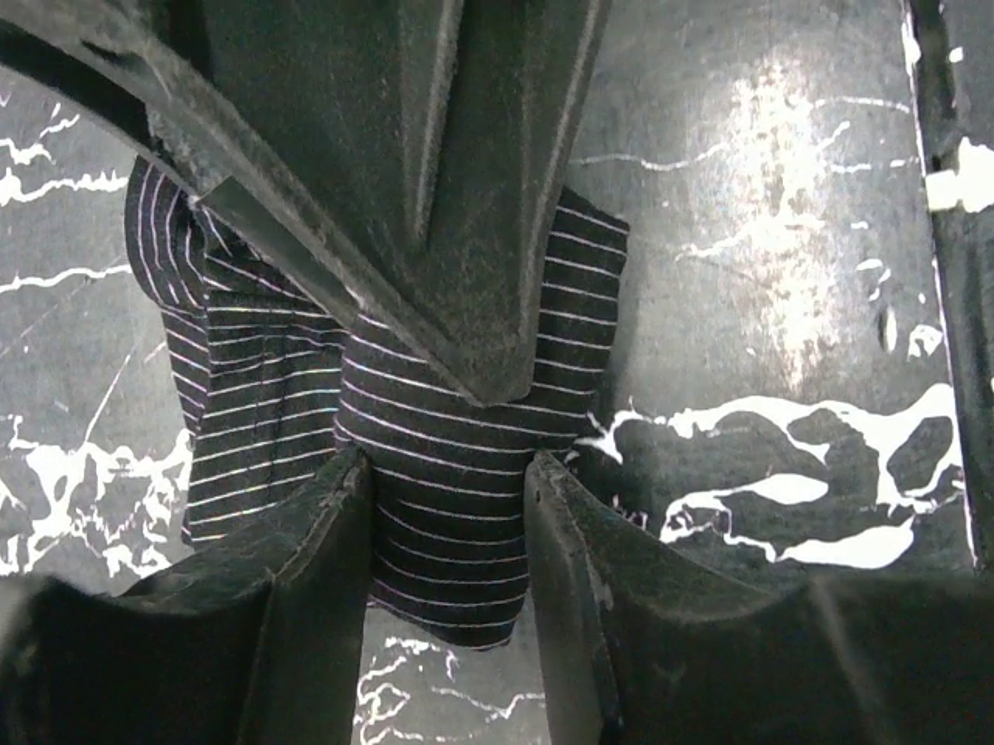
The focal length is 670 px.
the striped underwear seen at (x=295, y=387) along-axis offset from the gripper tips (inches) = 0.8
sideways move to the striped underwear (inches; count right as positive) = -1.5
